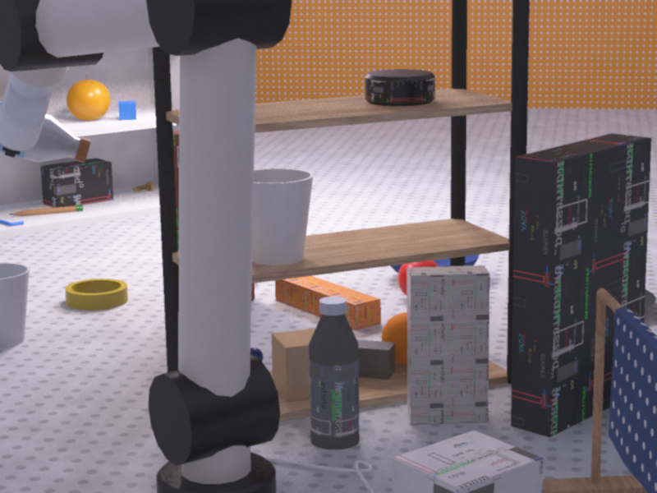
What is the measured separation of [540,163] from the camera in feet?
4.978

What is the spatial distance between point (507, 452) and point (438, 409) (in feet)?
1.022

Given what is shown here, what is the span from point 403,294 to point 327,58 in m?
2.029

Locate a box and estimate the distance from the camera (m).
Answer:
(317, 288), 2.058 m

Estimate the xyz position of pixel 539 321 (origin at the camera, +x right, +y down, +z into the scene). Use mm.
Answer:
(236, 84, 1558)

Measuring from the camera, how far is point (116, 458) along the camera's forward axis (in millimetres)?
1540

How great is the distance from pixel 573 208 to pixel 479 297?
14.9 cm

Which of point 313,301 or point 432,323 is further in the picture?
point 313,301

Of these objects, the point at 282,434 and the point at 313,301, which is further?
the point at 313,301

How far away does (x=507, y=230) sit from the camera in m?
2.558

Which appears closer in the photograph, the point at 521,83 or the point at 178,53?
the point at 178,53

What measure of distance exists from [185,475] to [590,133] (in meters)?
2.382

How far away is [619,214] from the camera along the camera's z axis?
1.616 metres

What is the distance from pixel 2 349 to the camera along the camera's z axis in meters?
1.923

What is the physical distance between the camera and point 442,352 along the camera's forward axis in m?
1.604

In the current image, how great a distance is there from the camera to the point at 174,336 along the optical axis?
1717mm

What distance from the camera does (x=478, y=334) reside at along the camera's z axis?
1602 millimetres

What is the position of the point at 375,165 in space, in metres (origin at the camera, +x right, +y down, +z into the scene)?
(0.108, -0.185, 3.197)
